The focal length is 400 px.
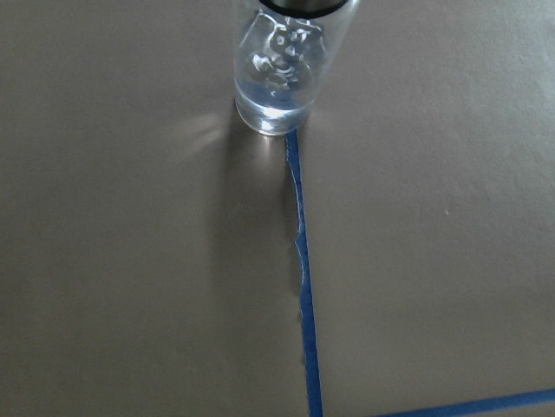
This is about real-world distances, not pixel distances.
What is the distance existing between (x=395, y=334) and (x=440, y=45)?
0.806 ft

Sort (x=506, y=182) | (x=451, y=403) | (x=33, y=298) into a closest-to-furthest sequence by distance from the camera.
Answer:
1. (x=33, y=298)
2. (x=451, y=403)
3. (x=506, y=182)

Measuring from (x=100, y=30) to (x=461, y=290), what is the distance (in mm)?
354

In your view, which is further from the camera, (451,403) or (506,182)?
(506,182)

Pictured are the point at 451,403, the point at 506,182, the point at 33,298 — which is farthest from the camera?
the point at 506,182

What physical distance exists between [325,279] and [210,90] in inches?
6.85

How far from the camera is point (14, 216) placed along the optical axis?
29.2 cm

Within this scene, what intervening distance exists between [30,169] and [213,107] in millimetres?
144

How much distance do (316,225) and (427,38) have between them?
189 millimetres

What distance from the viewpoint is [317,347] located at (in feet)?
1.004

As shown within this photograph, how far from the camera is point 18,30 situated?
30.6cm

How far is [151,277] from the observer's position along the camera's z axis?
0.979 feet

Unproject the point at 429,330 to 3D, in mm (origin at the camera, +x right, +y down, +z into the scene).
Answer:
(120, 98, 318)

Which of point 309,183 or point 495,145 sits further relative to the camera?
point 495,145

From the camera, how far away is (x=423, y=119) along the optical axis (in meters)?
0.336

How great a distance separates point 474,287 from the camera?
1.068ft

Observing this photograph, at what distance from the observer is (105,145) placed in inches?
11.99

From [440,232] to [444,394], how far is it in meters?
0.127

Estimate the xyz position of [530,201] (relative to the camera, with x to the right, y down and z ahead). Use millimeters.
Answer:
(213, -5, 339)

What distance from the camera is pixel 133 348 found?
0.957ft

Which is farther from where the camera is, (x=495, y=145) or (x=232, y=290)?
(x=495, y=145)

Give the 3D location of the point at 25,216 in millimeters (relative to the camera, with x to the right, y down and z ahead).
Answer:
(-185, 7, 293)

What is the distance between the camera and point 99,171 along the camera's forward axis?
0.302 meters
